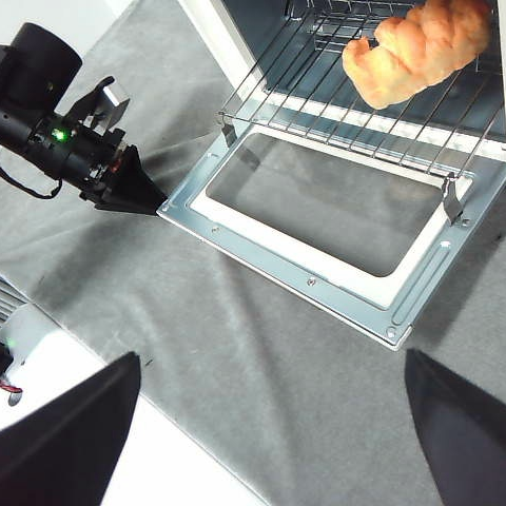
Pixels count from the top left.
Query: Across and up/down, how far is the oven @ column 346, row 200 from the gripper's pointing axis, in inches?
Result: right by 2.8 in / down by 1.9 in
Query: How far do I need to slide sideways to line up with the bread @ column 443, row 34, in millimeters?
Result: right by 119 mm
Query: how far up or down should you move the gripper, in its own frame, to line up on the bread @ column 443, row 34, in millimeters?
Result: up by 93 mm
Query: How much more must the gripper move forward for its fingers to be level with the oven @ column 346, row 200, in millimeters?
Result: 337 mm
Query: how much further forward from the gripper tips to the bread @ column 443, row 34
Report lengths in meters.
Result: 0.260 m
